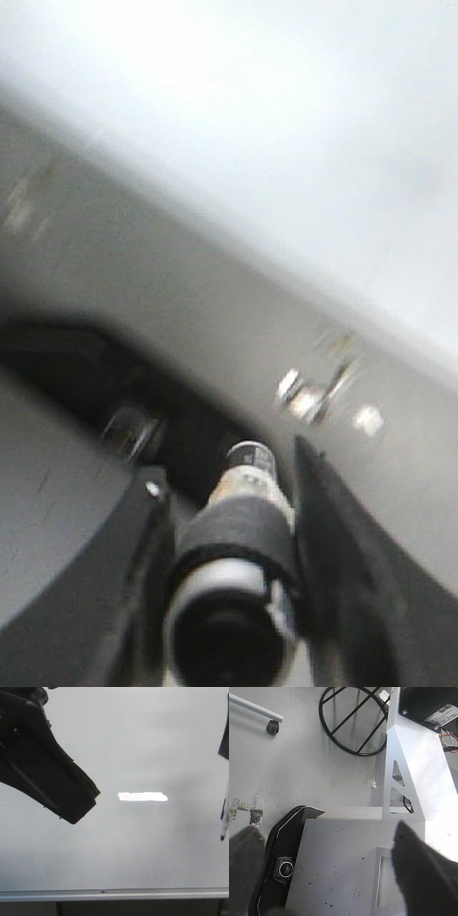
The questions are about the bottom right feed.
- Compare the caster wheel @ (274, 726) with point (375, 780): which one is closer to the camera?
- the caster wheel @ (274, 726)
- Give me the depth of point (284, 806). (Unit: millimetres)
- approximately 1044 mm
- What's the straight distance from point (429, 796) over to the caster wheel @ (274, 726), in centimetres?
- approximately 82.0 cm
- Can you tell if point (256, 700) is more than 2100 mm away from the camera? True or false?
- false
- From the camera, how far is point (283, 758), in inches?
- approximately 43.1 in
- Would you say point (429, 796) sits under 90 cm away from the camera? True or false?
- true
